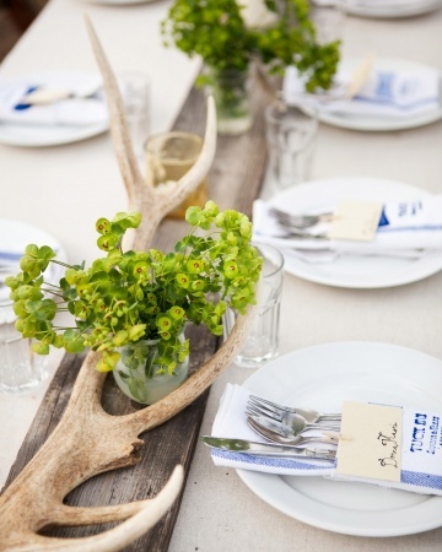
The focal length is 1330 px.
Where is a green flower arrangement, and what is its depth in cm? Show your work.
Position in the image: (139, 290)
Edge pixels: (16, 322), (262, 260)
Size in pixels = sqrt((262 - 16)**2 + (322 - 260)**2) = 254 px
Physical size ~ 22.6 cm
Depth = focal length * physical size / size in pixels = 1330 * 22.6 / 254 = 118.3 cm
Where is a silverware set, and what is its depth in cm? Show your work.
Position in the image: (285, 432)
Edge pixels: (201, 437), (338, 433)
Size in pixels = sqrt((338 - 201)**2 + (437 - 433)**2) = 137 px
Physical size ~ 12.6 cm
Depth = focal length * physical size / size in pixels = 1330 * 12.6 / 137 = 122.3 cm
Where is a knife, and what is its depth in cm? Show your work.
Position in the image: (268, 449)
Edge pixels: (201, 440), (335, 456)
Size in pixels = sqrt((335 - 201)**2 + (456 - 440)**2) = 135 px
Physical size ~ 12.2 cm
Depth = focal length * physical size / size in pixels = 1330 * 12.2 / 135 = 120.2 cm
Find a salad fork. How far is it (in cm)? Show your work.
Position in the image: (294, 410)
Edge pixels: (248, 402), (339, 420)
Size in pixels = sqrt((339 - 248)**2 + (420 - 402)**2) = 93 px
Physical size ~ 8.7 cm
Depth = focal length * physical size / size in pixels = 1330 * 8.7 / 93 = 124.4 cm
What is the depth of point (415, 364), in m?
1.327
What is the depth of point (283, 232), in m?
1.529
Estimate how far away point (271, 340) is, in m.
1.386
